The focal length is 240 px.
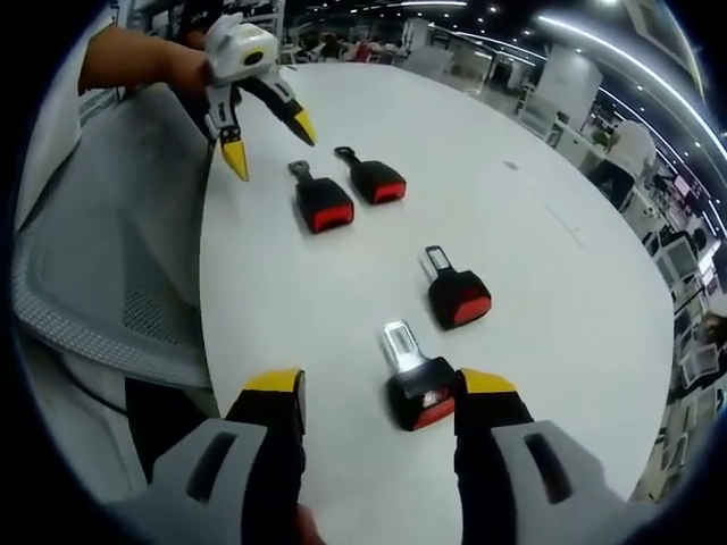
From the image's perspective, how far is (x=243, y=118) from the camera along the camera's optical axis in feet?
1.548

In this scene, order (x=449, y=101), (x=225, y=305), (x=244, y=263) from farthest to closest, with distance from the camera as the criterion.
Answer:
(x=449, y=101) → (x=244, y=263) → (x=225, y=305)

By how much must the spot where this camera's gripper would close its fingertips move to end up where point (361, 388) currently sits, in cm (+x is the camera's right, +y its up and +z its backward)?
(-1.1, -3.4, -5.5)

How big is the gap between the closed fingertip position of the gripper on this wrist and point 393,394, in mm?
61

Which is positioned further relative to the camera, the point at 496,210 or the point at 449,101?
the point at 449,101

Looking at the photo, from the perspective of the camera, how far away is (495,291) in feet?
0.862

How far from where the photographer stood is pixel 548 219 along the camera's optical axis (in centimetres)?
41.0

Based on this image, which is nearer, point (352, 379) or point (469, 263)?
point (352, 379)

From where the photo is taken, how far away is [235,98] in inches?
8.06

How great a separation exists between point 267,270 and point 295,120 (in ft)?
0.566

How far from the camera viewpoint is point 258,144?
386mm

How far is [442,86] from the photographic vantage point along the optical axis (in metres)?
0.983

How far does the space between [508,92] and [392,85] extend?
382.4cm

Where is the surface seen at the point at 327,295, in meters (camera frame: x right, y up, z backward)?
(-0.041, -0.023, -0.227)

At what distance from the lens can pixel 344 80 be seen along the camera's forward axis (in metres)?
0.812

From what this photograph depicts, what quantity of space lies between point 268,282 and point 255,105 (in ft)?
2.185

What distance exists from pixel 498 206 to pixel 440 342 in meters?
0.301

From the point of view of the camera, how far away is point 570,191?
1.817 feet

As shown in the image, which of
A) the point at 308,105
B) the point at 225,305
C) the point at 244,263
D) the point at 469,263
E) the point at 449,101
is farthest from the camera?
the point at 449,101

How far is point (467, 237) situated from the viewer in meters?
0.310

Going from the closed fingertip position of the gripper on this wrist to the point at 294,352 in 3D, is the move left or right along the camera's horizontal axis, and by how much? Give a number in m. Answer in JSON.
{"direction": "left", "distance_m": 0.068}

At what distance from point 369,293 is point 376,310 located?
0.76 inches

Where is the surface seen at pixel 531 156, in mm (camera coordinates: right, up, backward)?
(547, 393, -619)

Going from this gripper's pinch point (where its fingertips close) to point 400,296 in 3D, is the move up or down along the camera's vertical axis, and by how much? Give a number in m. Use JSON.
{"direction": "up", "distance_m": 0.036}

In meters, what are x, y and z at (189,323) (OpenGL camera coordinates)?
(-0.192, -0.055, -0.199)

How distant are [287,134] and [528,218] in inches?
20.13

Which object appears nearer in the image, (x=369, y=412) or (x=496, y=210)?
(x=369, y=412)
